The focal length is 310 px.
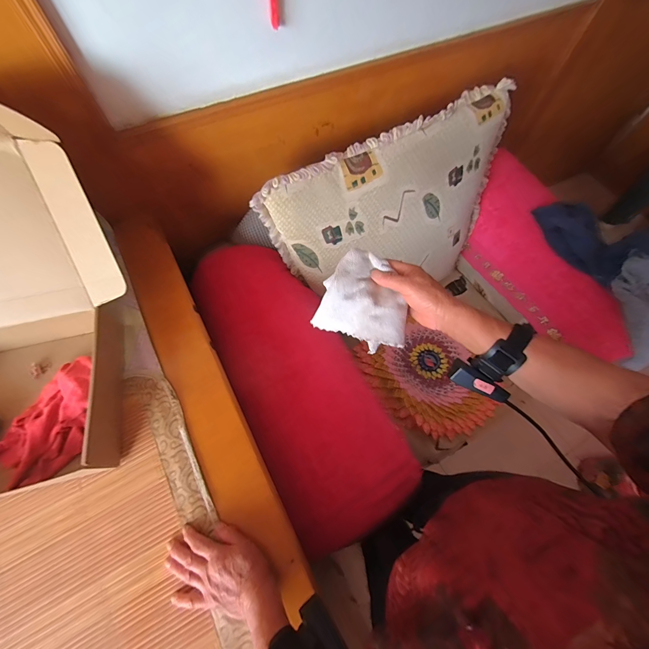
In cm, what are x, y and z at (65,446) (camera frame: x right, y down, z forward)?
(-41.7, 19.6, 50.0)

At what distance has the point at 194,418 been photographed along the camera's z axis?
0.526 m

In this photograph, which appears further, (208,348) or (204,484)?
(208,348)

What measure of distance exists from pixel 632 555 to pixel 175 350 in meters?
0.603

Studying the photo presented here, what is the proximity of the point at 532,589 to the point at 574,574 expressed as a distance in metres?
0.028

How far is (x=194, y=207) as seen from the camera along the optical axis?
782 millimetres

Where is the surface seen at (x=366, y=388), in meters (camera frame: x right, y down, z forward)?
(0.099, 0.152, 0.738)

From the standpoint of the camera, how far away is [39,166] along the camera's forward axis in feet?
1.449

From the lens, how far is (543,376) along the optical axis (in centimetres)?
33.6

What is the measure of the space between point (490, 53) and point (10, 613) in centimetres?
143.5

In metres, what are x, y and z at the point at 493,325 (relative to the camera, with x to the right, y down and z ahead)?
(0.194, 0.001, 0.357)

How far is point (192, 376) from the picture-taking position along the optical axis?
0.555 metres

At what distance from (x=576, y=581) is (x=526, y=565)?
32 mm

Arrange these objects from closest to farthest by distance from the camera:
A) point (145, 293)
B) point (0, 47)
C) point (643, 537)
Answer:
point (643, 537)
point (0, 47)
point (145, 293)

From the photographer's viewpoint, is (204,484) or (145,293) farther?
(145,293)

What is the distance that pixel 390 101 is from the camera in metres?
0.769

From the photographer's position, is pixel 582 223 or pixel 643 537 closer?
pixel 643 537

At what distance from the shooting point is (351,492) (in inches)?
24.06

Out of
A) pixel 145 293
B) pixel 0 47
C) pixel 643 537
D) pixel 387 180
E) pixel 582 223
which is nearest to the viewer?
pixel 643 537

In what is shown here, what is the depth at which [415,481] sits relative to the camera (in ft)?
2.140

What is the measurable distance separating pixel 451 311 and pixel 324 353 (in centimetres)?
39.5

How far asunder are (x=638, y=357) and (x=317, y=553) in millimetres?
873

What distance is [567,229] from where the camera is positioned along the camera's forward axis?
809 mm
